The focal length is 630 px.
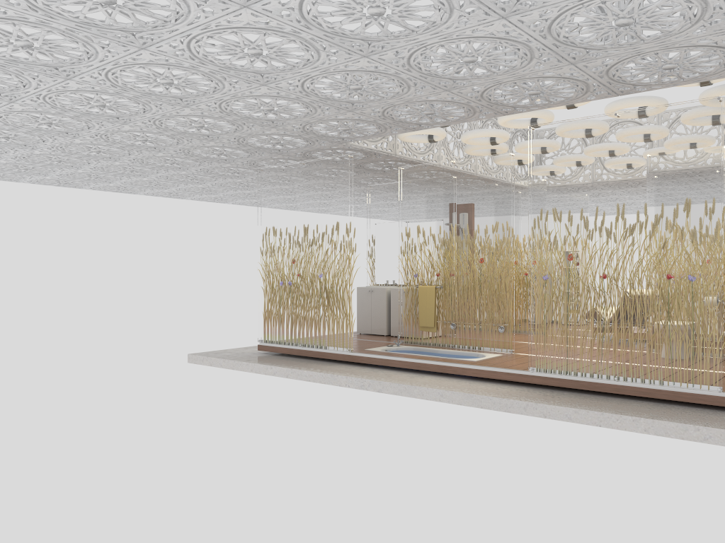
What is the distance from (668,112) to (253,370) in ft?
18.8

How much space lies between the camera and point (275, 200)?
29.9 feet

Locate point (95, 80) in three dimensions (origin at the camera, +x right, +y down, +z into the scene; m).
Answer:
(-2.41, -1.72, 5.67)

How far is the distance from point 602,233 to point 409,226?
3.44m

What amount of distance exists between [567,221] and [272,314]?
14.9 ft

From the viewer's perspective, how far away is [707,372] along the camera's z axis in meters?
5.57

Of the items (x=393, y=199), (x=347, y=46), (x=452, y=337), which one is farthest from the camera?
(x=393, y=199)

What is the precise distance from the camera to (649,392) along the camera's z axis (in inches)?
232

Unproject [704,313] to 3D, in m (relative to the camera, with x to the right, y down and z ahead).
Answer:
(3.04, 0.37, 5.58)

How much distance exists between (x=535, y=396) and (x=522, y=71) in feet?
10.1

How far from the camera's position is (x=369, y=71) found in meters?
5.39

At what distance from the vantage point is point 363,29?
446 centimetres

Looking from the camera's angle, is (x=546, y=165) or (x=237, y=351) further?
(x=237, y=351)

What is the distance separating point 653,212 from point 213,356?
20.0ft

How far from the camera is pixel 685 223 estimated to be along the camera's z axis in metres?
5.68

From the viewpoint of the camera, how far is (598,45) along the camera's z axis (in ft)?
15.7

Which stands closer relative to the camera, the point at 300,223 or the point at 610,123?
the point at 610,123

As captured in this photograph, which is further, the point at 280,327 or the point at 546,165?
the point at 280,327

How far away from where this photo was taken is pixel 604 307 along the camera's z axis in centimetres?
614

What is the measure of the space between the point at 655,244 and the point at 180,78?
4.61m

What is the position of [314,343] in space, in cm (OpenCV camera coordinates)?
(-67, 99, 863)

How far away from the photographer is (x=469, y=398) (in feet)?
20.8

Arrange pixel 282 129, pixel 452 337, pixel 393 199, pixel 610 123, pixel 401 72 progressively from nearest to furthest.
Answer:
1. pixel 401 72
2. pixel 610 123
3. pixel 282 129
4. pixel 452 337
5. pixel 393 199
